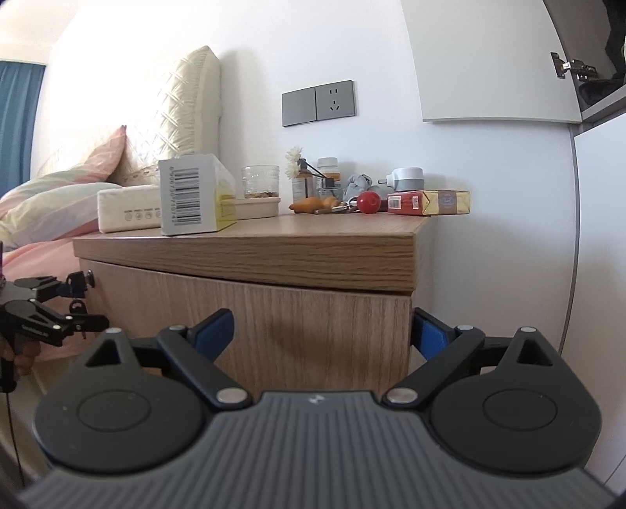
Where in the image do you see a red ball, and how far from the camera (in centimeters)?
(368, 202), 36.7 centimeters

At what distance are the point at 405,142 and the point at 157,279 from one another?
524 millimetres

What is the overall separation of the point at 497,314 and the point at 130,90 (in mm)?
1203

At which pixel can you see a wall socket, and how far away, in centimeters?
[319,102], 60.5 centimeters

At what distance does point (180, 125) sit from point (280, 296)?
2.154 feet

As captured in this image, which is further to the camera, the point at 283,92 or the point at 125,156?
the point at 125,156

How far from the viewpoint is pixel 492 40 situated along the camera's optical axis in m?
0.408

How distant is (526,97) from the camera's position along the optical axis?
16.11 inches

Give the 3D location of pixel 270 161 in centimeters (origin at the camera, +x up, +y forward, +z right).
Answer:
(19.7, 67.5, -11.5)

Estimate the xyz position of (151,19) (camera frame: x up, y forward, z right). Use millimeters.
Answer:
(928, 781, -695)

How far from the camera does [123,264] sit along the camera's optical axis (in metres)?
0.199

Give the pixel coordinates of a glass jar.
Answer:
[260,181]

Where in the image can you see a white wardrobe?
(599, 254)

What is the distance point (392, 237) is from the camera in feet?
0.390

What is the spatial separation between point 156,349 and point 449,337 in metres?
0.098

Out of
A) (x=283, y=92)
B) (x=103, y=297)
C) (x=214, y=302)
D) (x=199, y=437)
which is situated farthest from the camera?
(x=283, y=92)

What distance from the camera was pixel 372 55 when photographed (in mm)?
541

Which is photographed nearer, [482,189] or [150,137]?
[482,189]

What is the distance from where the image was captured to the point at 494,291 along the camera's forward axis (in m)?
0.519

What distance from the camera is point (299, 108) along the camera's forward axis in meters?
0.624

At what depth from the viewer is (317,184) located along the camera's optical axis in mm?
577
